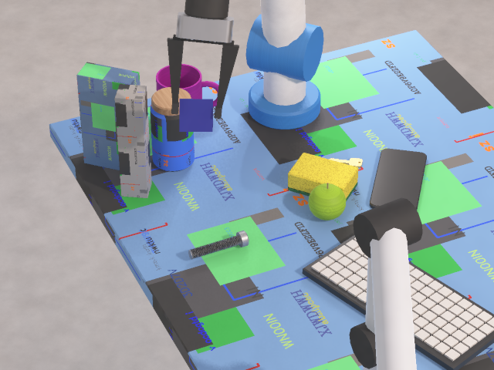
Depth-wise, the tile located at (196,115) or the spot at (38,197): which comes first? That would be the tile located at (196,115).
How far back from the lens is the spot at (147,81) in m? That's 4.33 meters.
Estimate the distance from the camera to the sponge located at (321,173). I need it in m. It's about 2.56 meters away.
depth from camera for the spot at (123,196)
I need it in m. It's 2.57 meters away.
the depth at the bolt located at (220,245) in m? That's 2.45 meters.
